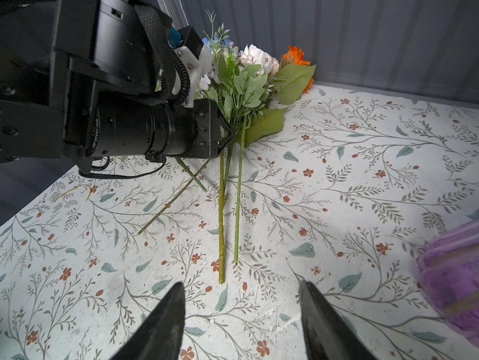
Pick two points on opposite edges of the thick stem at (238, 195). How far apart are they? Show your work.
True size ≈ 23.7 cm
Endpoints: (234, 263), (243, 124)
Size in pixels = √((243 - 234)² + (263 - 124)²) = 139 px
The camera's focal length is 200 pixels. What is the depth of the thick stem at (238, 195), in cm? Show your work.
Distance = focal length · true size / size in pixels = 200 · 23.7 / 139 = 34.1 cm
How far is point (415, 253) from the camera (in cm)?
24.6
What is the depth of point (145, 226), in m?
0.351
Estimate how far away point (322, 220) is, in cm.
29.3
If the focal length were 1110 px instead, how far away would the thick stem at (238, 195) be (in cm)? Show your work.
Distance = focal length · true size / size in pixels = 1110 · 23.7 / 139 = 189.3 cm
